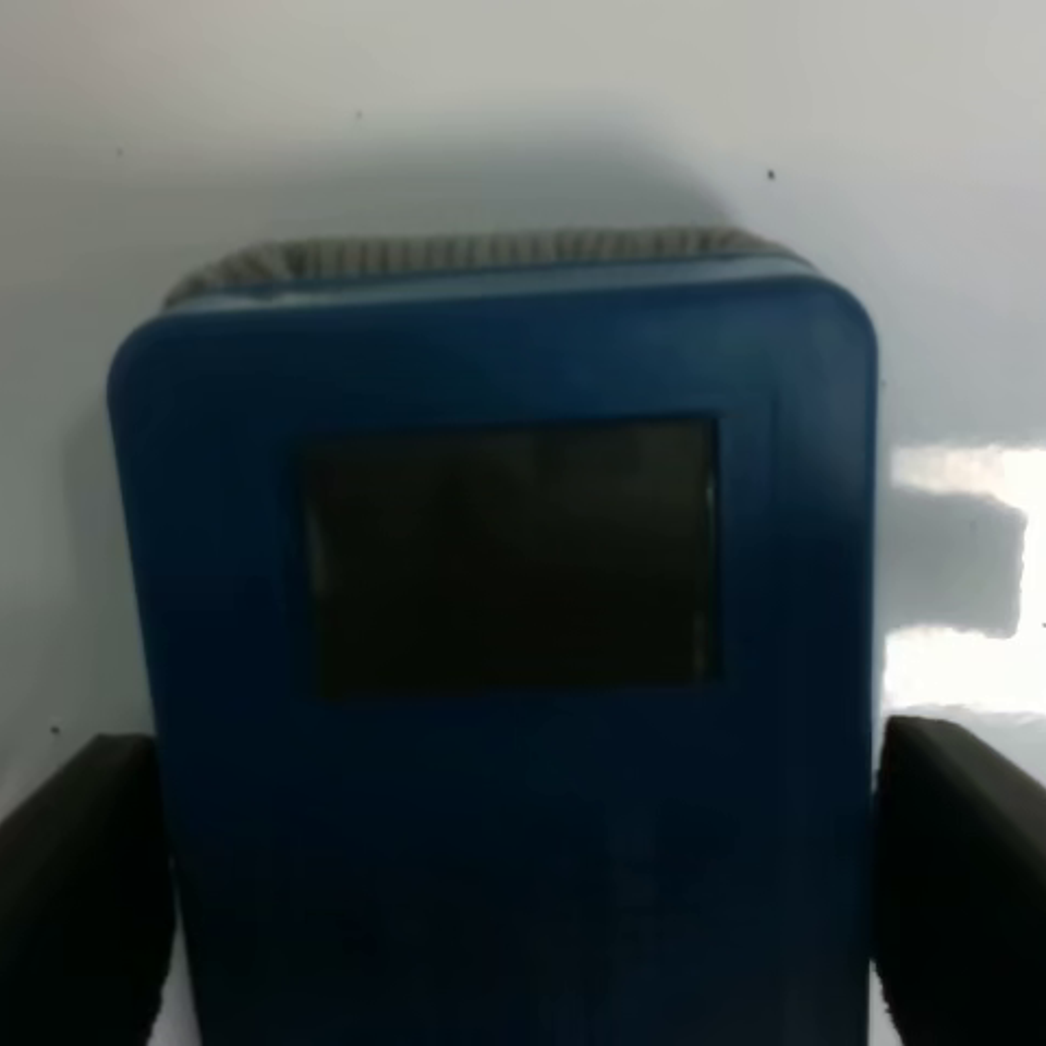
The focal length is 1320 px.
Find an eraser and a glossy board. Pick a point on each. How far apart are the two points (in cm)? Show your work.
Eraser: at (517, 545), depth ≈ 9.1 cm
Glossy board: at (5, 219), depth ≈ 11.3 cm
Offset across the image ≈ 5.1 cm
Depth offset = 11.3 - 9.1 = 2.2 cm
Distance = sqrt(offset across the image^2 + depth offset^2) = sqrt(5.1^2 + 2.2^2) = 5.6 cm
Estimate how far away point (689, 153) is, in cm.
11.3
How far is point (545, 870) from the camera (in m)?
0.097
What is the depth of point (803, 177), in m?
0.114
